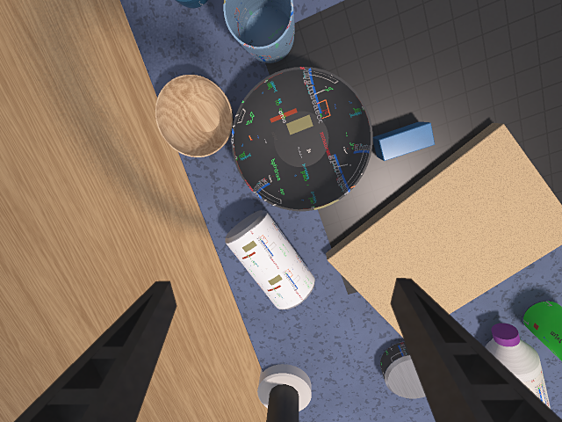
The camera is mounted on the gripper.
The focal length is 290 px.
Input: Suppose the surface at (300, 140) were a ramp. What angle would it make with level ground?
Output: about 0°
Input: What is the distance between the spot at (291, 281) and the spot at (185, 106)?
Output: about 0.251 meters
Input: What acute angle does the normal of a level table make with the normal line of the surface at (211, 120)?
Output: about 0°
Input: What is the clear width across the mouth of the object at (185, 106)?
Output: about 0.085 meters
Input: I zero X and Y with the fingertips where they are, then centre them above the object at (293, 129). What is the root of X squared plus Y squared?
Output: about 0.020 meters
